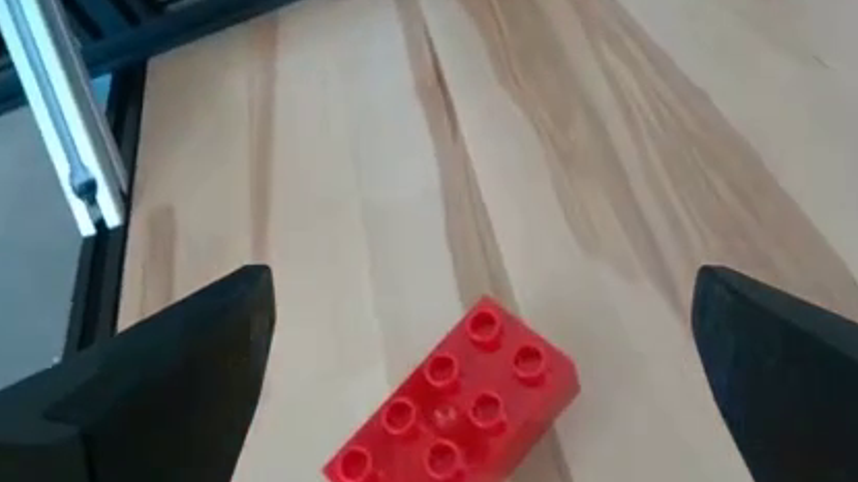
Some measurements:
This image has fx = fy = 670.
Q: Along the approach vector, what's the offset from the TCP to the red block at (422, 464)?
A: Approx. 2.6 cm.
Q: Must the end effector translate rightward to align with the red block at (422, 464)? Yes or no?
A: No.
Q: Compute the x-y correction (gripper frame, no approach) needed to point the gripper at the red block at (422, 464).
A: Left 1.1 cm and down 6.0 cm.
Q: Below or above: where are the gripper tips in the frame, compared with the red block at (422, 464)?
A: Above.
